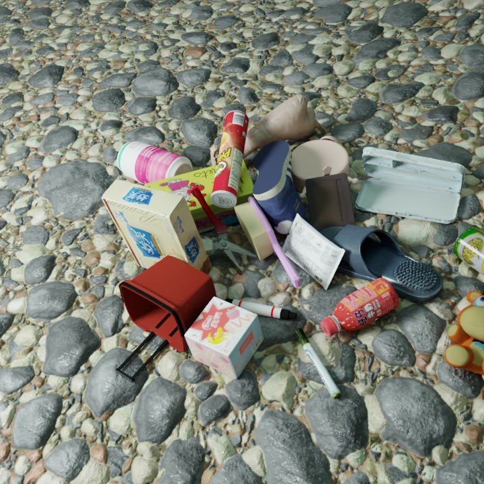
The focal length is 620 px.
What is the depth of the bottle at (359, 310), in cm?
107.1
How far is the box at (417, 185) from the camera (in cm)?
123.2
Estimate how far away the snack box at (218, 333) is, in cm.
106.2
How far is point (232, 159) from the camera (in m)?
1.231
